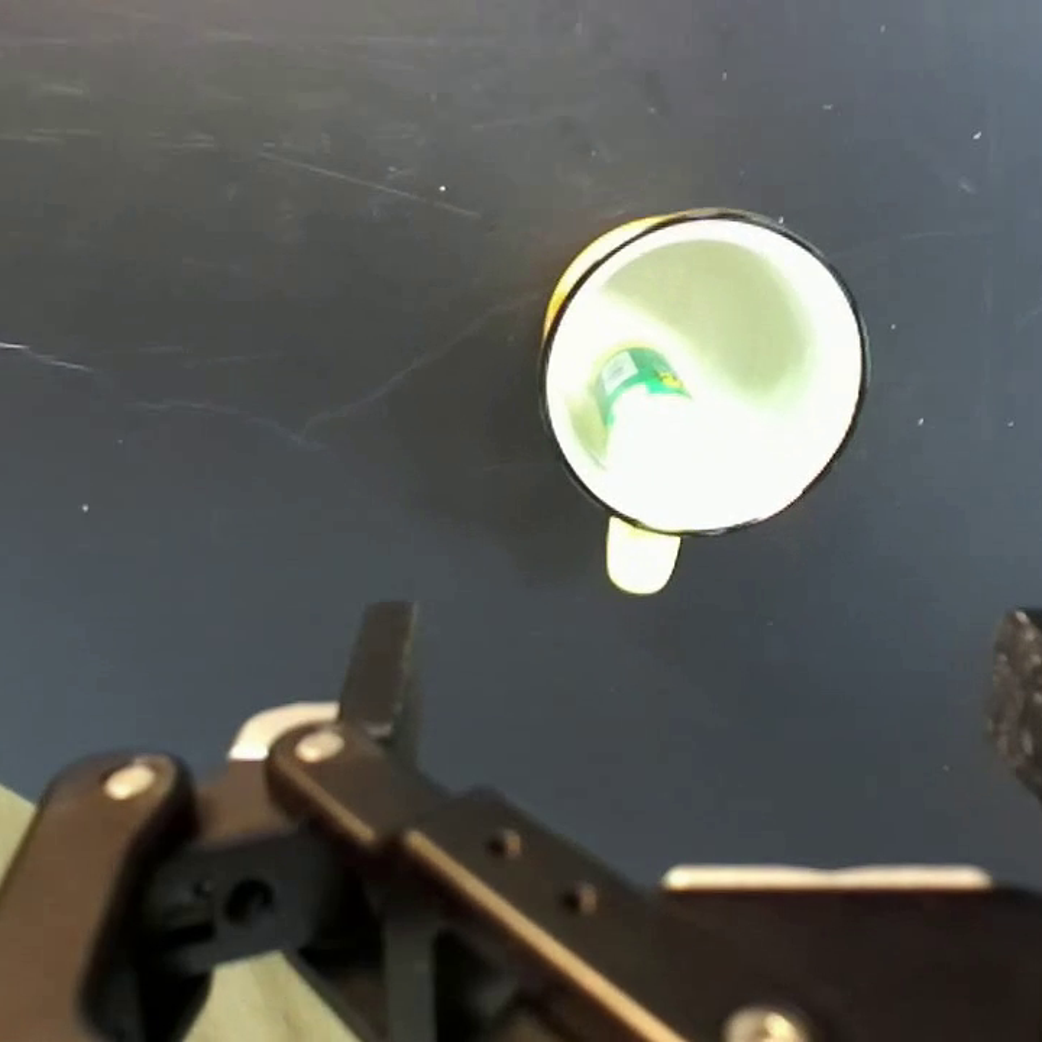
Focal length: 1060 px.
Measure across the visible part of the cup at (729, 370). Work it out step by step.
True size ≈ 9.3 cm
Edge pixels: (556, 442), (858, 317)
Size in the image = √((858 - 556)² + (442 - 317)²) = 327 px
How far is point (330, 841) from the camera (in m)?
0.10
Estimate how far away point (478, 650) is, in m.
0.43
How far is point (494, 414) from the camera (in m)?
0.40
